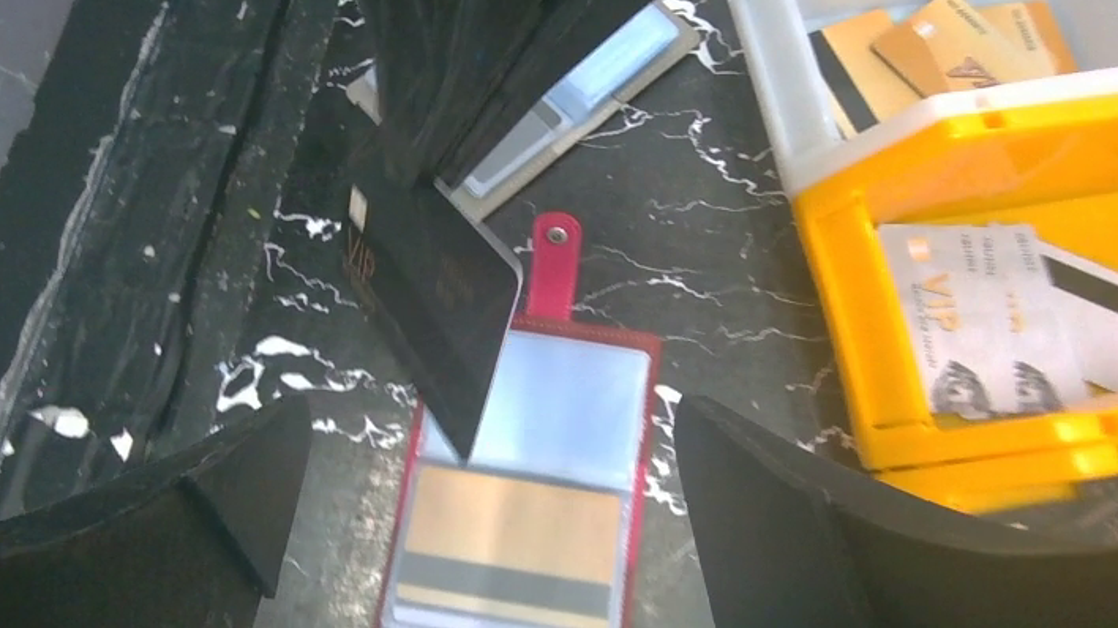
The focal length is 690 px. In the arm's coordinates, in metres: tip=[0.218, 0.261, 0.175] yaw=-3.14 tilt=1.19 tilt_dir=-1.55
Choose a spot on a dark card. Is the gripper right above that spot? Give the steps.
Dark card: pixel (436, 275)
Going straight down, the gripper lands at: (507, 475)
Error right in the picture: about -0.012 m
Error up in the picture: about 0.028 m
Picture right, in the arm's axes = (cos(yaw), sin(yaw)) = (cos(-3.14), sin(-3.14)) = (-1.000, -0.002)
Picture up, in the arm's axes = (-sin(yaw), cos(yaw)) = (0.002, -1.000)
Move = error right * picture right + error up * picture up = -0.012 * (-1.000, -0.002) + 0.028 * (0.002, -1.000) = (0.012, -0.028) m
Target = tip + move = (0.218, 0.261) + (0.012, -0.028) = (0.230, 0.233) m
Distance to move = sqrt(0.012^2 + (-0.028)^2) = 0.030 m
Lined up (within 0.02 m)? 0.030 >= 0.02, so no
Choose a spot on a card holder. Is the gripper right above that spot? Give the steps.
Card holder: pixel (515, 532)
Going straight down, the gripper lands at: (507, 475)
Error right in the picture: about 0.003 m
Error up in the picture: about -0.023 m
Picture right, in the arm's axes = (cos(yaw), sin(yaw)) = (cos(-3.14), sin(-3.14)) = (-1.000, -0.002)
Picture up, in the arm's axes = (-sin(yaw), cos(yaw)) = (0.002, -1.000)
Move = error right * picture right + error up * picture up = 0.003 * (-1.000, -0.002) + (-0.023) * (0.002, -1.000) = (-0.003, 0.023) m
Target = tip + move = (0.218, 0.261) + (-0.003, 0.023) = (0.215, 0.284) m
Distance to move = sqrt((-0.003)^2 + 0.023^2) = 0.023 m
Lined up (within 0.02 m)? 0.023 >= 0.02, so no
